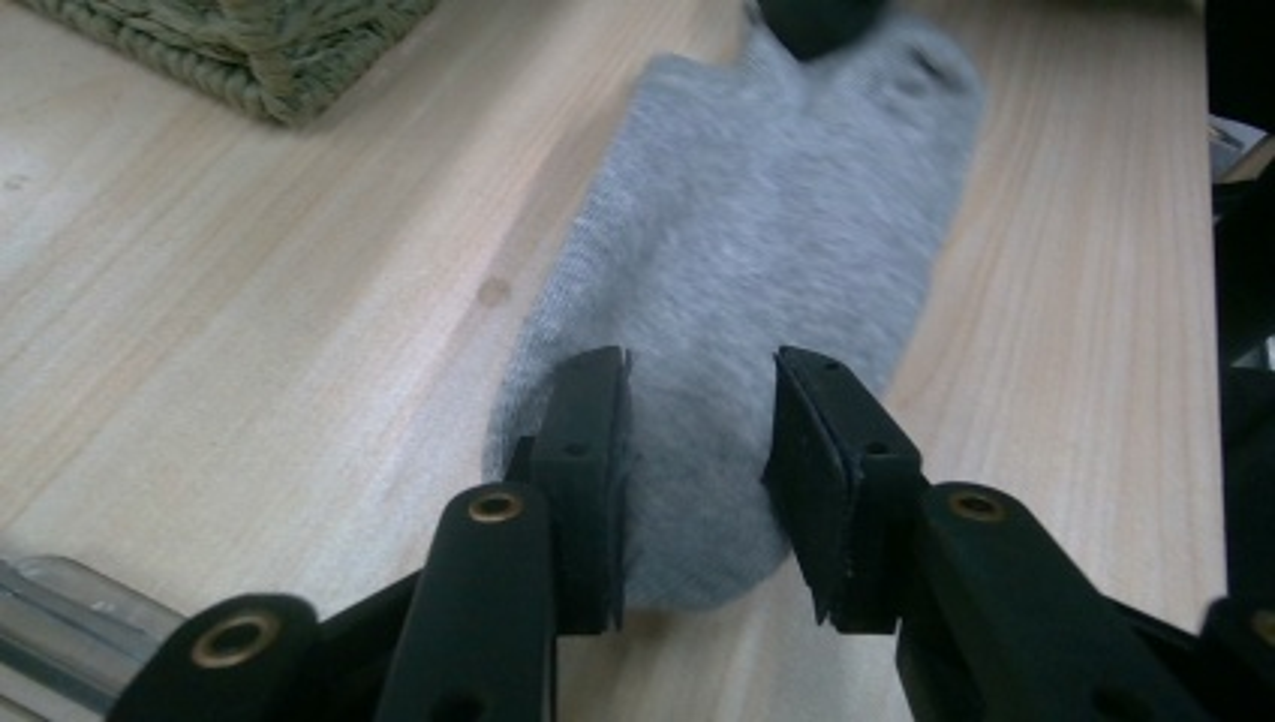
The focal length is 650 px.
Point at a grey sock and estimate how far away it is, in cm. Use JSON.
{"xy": [759, 230], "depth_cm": 12.2}
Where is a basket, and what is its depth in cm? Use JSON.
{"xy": [272, 52], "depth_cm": 11.2}
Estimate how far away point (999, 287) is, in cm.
14.7
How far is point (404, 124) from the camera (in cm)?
13.5
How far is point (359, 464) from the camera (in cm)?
10.3
